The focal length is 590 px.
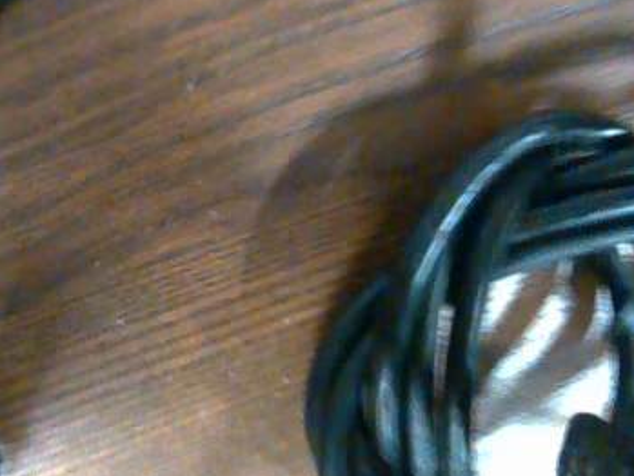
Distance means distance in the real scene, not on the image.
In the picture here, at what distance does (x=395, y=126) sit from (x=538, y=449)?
0.077m

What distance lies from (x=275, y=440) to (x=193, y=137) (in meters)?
0.059

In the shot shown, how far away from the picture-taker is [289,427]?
11.4 cm

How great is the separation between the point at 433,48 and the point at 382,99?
0.044 ft

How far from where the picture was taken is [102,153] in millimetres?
97

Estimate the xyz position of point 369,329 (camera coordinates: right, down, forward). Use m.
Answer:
(0.009, 0.016, 0.104)

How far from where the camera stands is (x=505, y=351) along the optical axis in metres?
0.123

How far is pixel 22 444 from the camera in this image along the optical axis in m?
0.102

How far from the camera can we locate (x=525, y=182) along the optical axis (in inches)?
4.01

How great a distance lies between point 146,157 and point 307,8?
1.49 inches

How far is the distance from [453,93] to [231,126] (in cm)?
4.2

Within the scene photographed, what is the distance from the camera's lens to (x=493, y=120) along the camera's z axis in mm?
113

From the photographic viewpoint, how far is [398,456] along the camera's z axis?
0.100 metres

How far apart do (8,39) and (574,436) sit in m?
0.110

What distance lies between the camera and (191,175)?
10.1 cm

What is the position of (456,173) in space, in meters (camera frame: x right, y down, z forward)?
(0.023, -0.011, 0.100)

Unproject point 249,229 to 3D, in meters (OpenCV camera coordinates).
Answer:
(-0.012, -0.001, 0.105)

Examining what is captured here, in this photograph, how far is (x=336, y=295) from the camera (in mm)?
111
